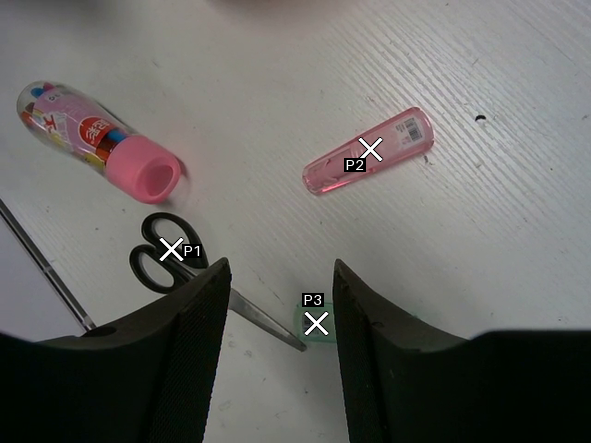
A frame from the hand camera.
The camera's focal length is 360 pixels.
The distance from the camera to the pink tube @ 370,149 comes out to 0.22 metres.
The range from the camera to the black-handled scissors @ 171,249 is 0.28 metres.
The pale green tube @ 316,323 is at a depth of 0.24 metres.
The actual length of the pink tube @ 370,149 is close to 0.09 metres.
